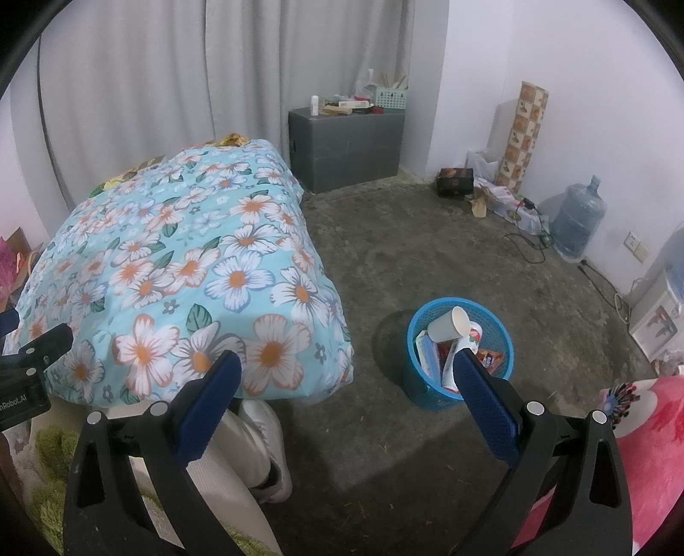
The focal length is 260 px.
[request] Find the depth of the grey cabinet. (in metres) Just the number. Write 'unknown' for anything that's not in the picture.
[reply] 1.216
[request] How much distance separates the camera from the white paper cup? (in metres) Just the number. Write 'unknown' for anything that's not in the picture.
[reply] 0.555
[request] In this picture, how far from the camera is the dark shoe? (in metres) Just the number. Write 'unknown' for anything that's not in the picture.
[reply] unknown
